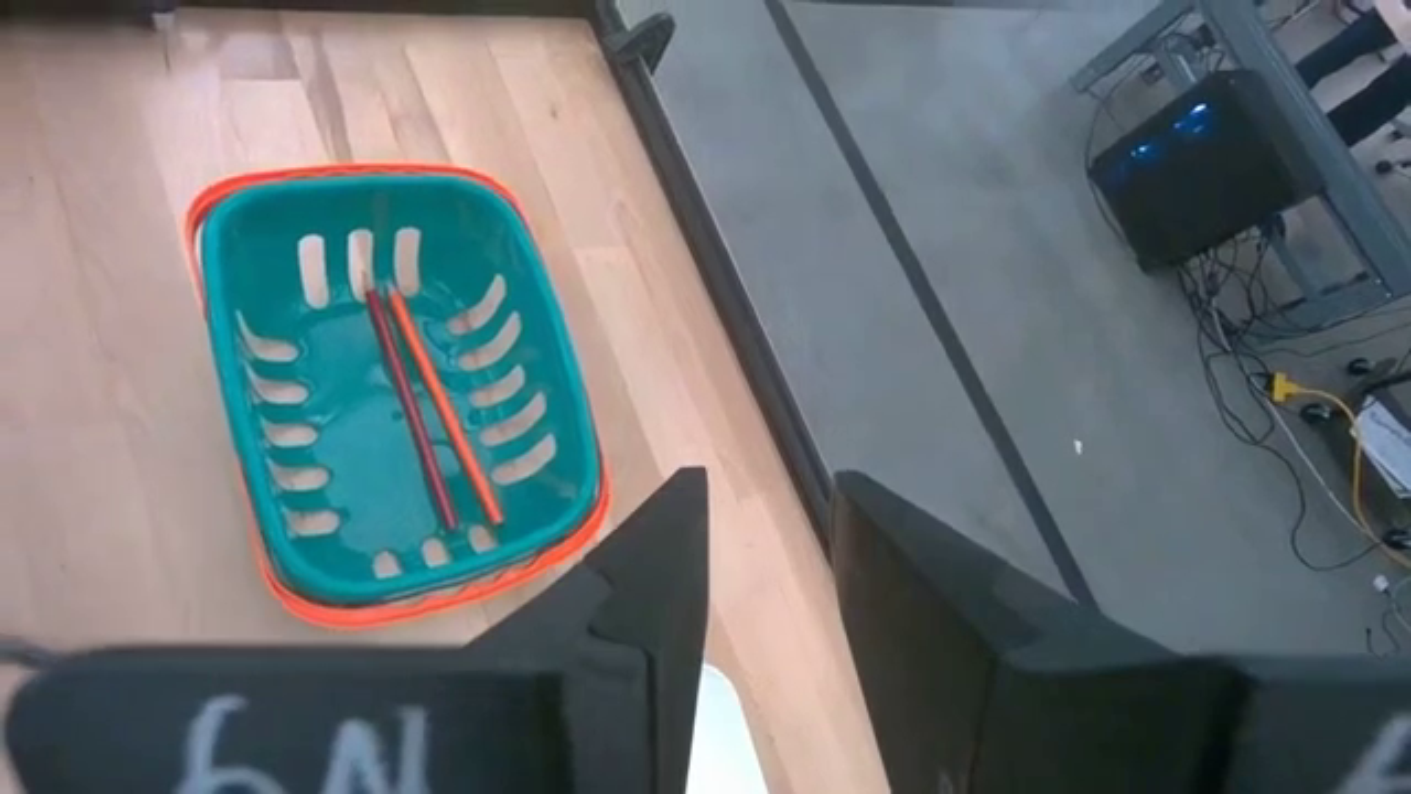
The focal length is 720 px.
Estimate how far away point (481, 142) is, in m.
0.532
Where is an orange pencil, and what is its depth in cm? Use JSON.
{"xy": [393, 296], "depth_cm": 45.8}
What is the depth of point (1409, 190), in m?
2.394
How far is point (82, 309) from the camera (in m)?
0.384
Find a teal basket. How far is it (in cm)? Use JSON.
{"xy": [424, 232], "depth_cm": 43.5}
